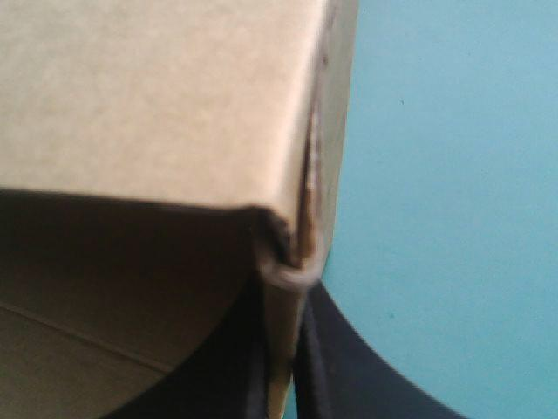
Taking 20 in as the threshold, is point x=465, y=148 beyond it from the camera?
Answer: no
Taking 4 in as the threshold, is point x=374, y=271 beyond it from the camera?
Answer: yes
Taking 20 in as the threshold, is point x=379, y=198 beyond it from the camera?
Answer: no
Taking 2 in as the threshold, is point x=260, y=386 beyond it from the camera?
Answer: yes
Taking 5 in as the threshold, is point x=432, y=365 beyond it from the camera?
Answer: yes
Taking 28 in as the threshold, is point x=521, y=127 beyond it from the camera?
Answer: no
